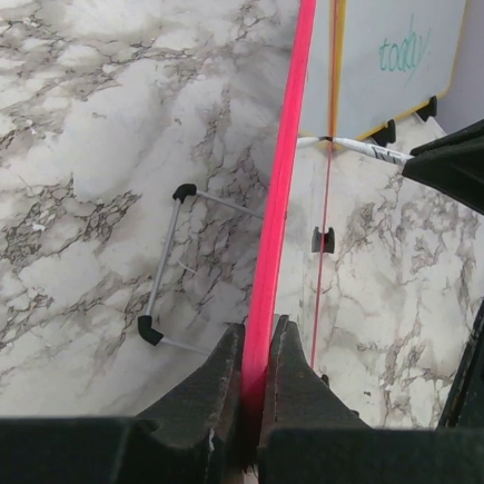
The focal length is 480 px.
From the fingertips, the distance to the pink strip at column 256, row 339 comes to 3 cm.
